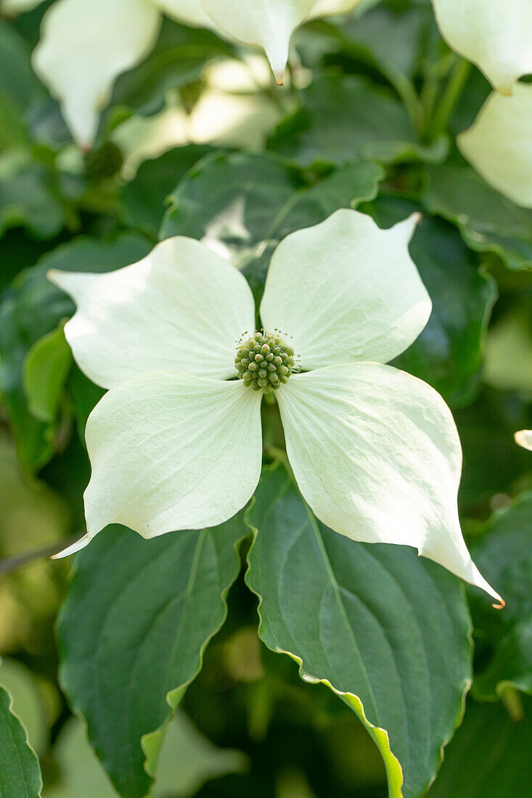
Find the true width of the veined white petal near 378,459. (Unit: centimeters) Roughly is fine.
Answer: Approximately 3 centimeters
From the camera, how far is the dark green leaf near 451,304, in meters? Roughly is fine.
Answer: Approximately 0.20 meters
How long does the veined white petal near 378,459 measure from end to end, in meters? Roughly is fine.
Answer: Approximately 0.05 meters
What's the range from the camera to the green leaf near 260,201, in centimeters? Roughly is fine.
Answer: Approximately 21 centimeters
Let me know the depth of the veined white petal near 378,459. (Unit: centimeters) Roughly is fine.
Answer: Approximately 16 centimeters
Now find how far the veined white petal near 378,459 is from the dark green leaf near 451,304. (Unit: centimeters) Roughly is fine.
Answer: Approximately 5 centimeters
